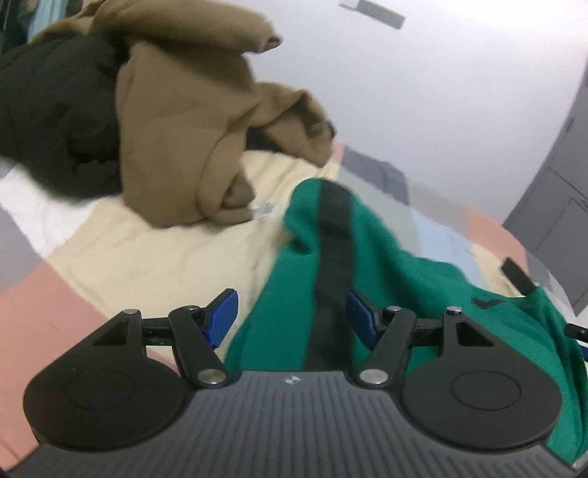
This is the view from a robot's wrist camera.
[request] Tell me if the patchwork bedspread @ (x=147, y=257) is nearer to the camera than 10 centimetres. Return a boolean.
[reply] false
[request] Say the depth of the brown garment @ (x=190, y=140).
[reply] about 26.0 centimetres
[request] What's the camera depth reading for the spot at (x=101, y=274)?
[reply] about 18.6 centimetres
